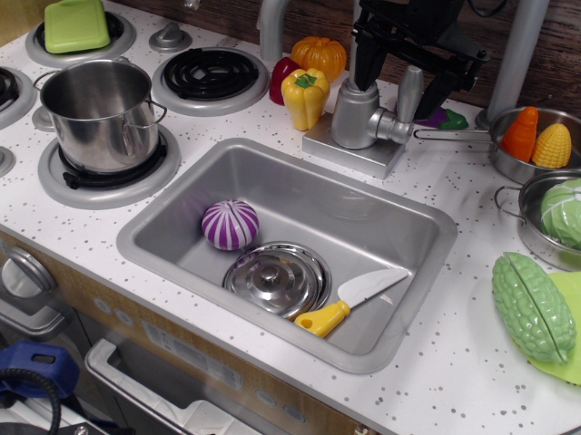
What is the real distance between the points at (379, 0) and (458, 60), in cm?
7.7
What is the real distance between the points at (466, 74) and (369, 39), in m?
0.077
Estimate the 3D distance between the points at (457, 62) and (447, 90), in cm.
2.0
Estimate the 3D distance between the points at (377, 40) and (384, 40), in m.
0.008
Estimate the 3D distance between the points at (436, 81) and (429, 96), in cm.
1.4
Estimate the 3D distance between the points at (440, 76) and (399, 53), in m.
0.040
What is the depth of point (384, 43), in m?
0.427
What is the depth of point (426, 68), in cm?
41.9
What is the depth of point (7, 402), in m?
0.284
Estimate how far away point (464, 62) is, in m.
0.406
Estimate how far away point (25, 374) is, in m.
0.295
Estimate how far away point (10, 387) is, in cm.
29.0
